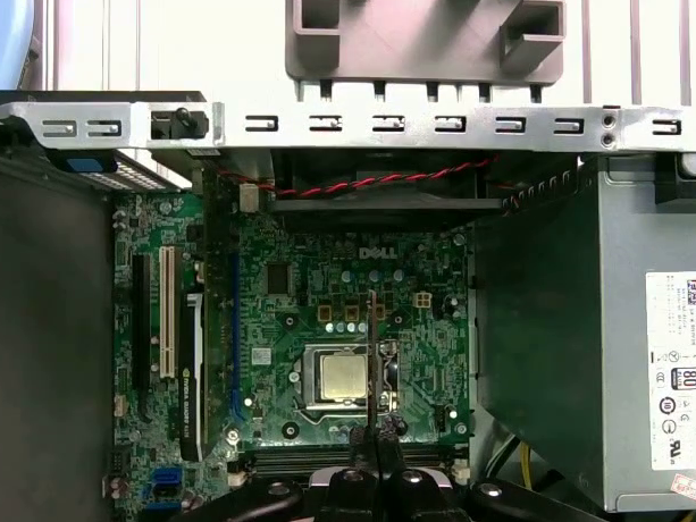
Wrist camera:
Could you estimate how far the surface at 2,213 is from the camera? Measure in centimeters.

It's about 20.2 centimeters away.

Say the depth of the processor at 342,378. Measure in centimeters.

About 30.5 centimeters from the camera.

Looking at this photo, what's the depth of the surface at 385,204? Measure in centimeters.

It's about 17.1 centimeters away.

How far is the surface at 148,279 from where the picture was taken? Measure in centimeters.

Approximately 30.2 centimeters.

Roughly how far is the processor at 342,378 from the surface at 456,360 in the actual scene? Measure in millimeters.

approx 82 millimeters

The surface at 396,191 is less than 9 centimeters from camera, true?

nope

